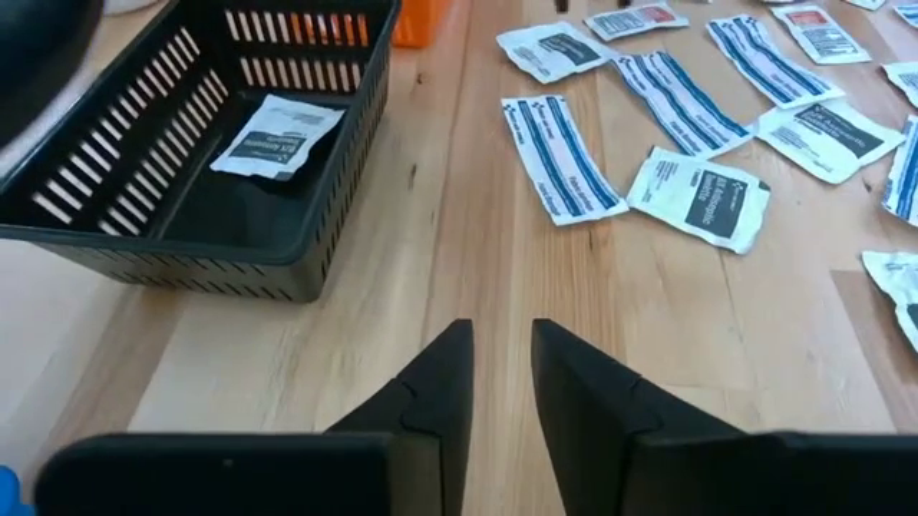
### Would a 7.7 cm advance of the TCP along its approach vector fall short of the black plastic basket at pixel 171,245? Return a boolean.
False

### How far do the fingertips need to slide left or right to match up with the black plastic basket at pixel 171,245 in centimeters? A rough figure will do.
My estimate is 10 cm left.

### Teleop question: on the wrist feed, do I drive up or down to aim at the black plastic basket at pixel 171,245?
Go up.

